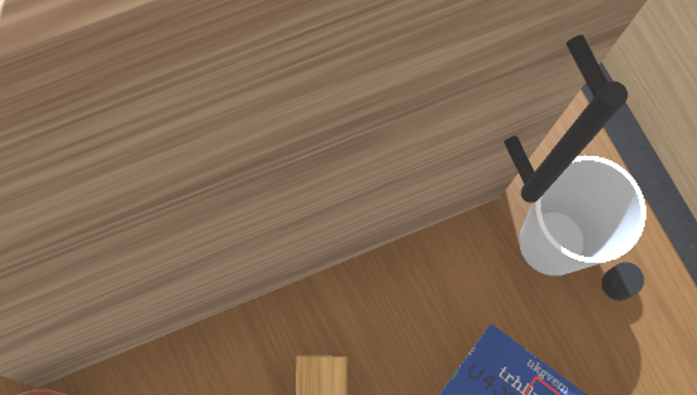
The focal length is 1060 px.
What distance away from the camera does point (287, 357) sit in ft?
2.328

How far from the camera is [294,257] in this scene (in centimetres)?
64.0

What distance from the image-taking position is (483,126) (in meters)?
0.524

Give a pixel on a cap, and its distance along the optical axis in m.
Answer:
(623,281), 0.713 m

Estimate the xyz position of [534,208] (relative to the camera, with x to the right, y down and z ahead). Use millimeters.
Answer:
(113, 7, 652)

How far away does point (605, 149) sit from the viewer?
2.488ft

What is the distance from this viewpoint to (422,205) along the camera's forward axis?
65.2 cm

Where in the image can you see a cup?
[583,219]

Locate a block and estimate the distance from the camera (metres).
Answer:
(321, 385), 0.666 metres

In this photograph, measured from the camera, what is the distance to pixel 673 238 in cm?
142.7

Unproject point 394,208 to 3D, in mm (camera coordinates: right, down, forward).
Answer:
(27, 6, 624)

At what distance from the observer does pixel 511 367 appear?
703 millimetres

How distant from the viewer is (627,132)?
146.2 centimetres
